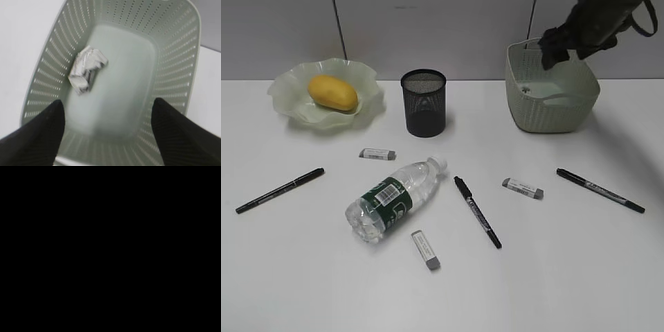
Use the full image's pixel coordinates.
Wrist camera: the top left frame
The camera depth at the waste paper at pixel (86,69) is 0.245 metres.
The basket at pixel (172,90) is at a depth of 0.199 metres.
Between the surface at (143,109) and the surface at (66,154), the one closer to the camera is the surface at (66,154).
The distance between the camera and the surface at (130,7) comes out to 0.220 metres.
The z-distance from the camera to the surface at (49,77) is 0.195 metres.
